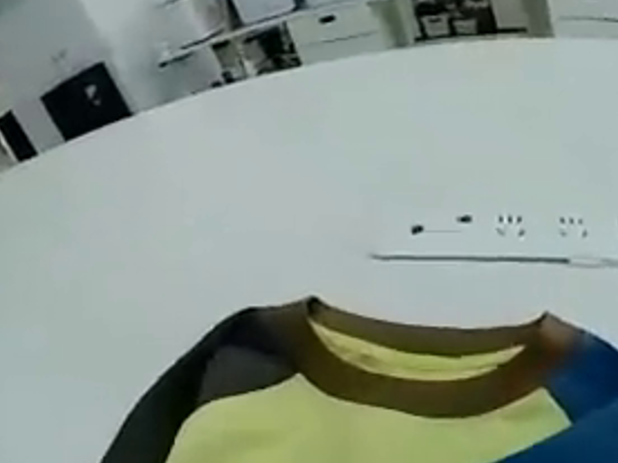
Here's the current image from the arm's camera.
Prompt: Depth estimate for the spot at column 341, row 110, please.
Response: 56.7 cm

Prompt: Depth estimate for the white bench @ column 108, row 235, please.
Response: 46.4 cm

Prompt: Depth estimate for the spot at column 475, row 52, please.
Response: 66.4 cm

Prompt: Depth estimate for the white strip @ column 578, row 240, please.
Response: 25.7 cm

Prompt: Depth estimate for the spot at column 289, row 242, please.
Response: 34.0 cm

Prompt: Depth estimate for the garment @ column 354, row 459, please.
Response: 17.1 cm

